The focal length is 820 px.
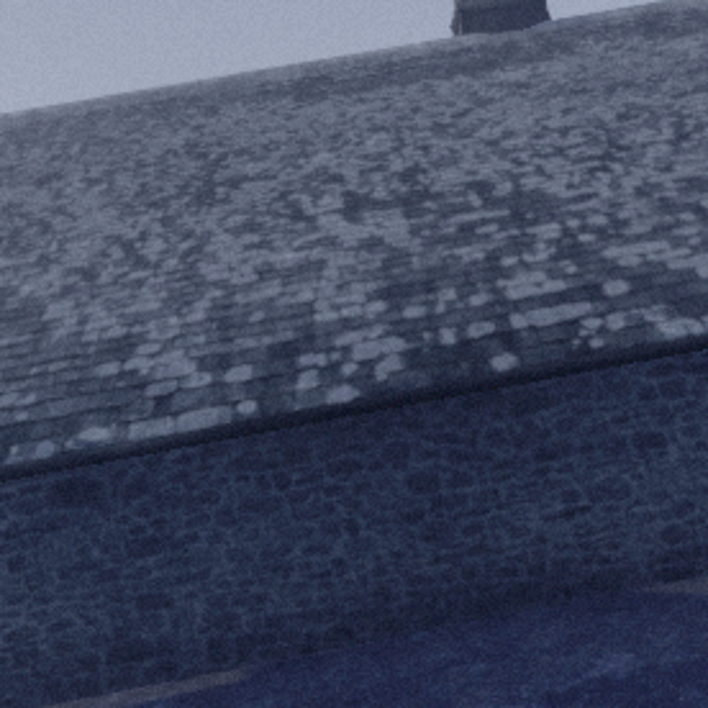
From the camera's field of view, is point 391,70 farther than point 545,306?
Yes

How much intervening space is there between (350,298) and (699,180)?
18.5 feet

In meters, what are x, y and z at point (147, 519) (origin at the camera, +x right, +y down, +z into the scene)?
(-2.45, 1.93, 10.50)

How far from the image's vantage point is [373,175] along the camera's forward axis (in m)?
13.4

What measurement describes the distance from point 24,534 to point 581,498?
677 cm

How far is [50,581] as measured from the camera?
10619 mm

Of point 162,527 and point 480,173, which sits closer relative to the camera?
point 162,527

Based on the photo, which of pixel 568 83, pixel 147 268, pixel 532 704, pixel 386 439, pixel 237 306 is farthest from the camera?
pixel 568 83

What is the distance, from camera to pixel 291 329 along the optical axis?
1112 centimetres

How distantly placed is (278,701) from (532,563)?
10.8 ft

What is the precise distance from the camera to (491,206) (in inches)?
483

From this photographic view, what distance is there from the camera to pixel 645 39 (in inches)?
608

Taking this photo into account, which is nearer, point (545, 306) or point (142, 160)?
point (545, 306)

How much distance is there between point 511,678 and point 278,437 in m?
3.78

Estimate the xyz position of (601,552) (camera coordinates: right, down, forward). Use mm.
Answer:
(3067, 2376, 10220)

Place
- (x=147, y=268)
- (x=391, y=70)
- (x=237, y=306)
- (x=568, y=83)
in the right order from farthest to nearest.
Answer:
(x=391, y=70) → (x=568, y=83) → (x=147, y=268) → (x=237, y=306)

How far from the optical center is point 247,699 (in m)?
9.66

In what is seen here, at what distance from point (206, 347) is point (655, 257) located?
6.18 meters

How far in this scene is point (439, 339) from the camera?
34.5ft

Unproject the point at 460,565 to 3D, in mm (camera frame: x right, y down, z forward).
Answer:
(1340, 2511, 10325)

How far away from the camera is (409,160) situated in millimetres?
13555

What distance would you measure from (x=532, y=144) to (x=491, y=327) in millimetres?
4418

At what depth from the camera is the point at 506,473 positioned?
10219mm
